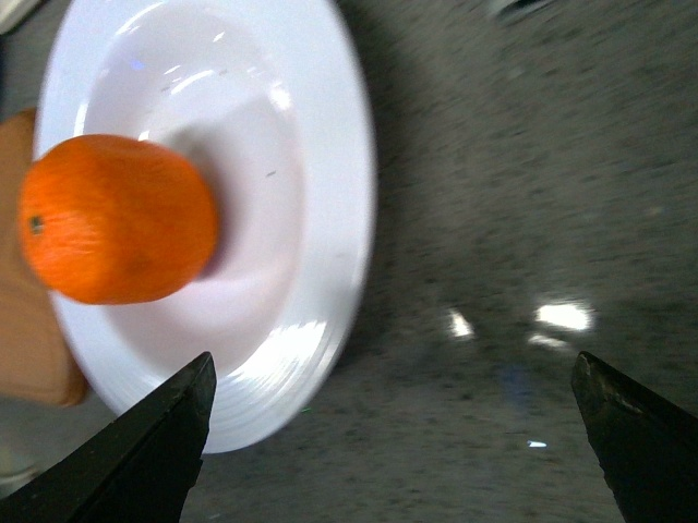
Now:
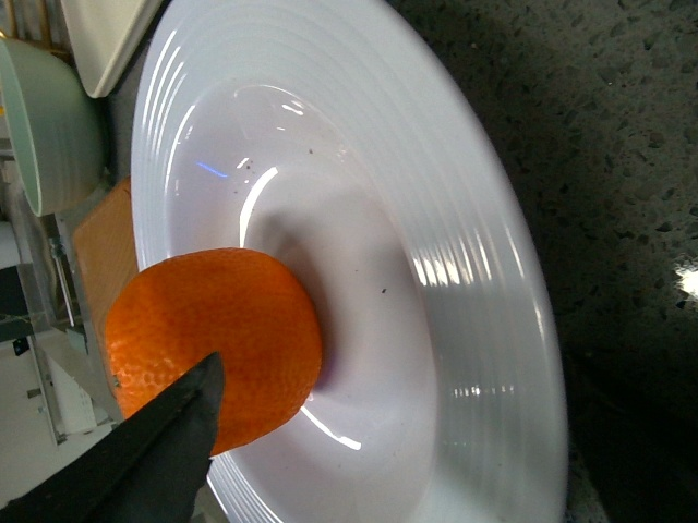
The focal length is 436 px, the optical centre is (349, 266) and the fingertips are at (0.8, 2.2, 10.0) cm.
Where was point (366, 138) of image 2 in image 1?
[284, 34]
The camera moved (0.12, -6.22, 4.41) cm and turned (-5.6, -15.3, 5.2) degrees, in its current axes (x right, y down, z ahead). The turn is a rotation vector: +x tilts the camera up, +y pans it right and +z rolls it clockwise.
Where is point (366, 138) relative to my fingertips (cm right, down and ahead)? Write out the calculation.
Match in image 1: (284, 34)
Lens distortion: small
With the camera's turn undone = (284, 34) rotated by (5.6, 15.3, -5.2) degrees = (377, -19)
Shift in y = -19 - 138 = -157 px
Pixels from centre = -19 - 266 = -285 px
Depth = (focal length * move down - pixels from centre * move ahead) / shift = (436 * (-6.22) - (-285) * 4.41) / (-157) = (-2711.92 - (-1256.85)) / (-157) = -1455.07 / (-157) = 9.3 cm
Right of the camera = (x - centre x) * depth / focal length = (366 - 349) * 9.3 / 436 = 0.4 cm
Down from the camera = (y - centre y) * depth / focal length = (138 - 266) * 9.3 / 436 = -2.7 cm
From the fingertips = (right, down, depth) - fingertips = (0.4, -2.7, 9.3) - (0.8, 2.2, 10.0) = (-0.4, -4.9, -0.7) cm
Between the fingers? no
